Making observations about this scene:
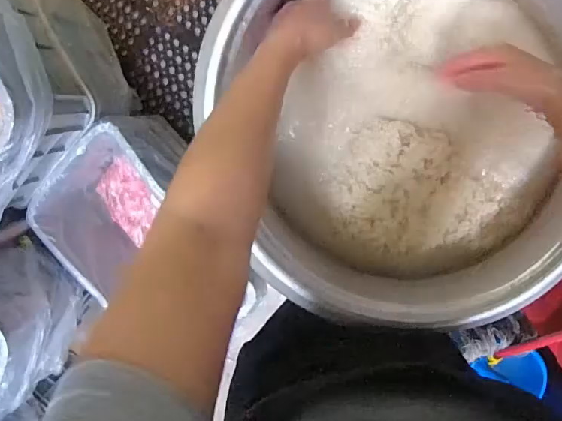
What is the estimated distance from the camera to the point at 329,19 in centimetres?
43.9

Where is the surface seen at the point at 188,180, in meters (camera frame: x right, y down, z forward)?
(-0.060, -0.018, 0.295)

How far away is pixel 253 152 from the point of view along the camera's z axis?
0.32 m

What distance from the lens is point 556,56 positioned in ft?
1.51

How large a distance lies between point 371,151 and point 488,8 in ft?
0.76

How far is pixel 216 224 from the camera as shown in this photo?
28.4 cm

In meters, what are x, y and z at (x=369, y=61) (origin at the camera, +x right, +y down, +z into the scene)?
(0.091, -0.161, 0.474)

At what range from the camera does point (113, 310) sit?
0.776 ft

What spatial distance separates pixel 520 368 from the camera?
3.219 feet

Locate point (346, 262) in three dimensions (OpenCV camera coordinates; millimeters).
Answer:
(77, 62, 543)

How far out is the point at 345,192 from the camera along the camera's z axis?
50.5cm

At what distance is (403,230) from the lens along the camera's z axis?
498 mm

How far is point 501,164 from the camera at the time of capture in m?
0.49

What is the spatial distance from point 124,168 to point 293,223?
2.329ft
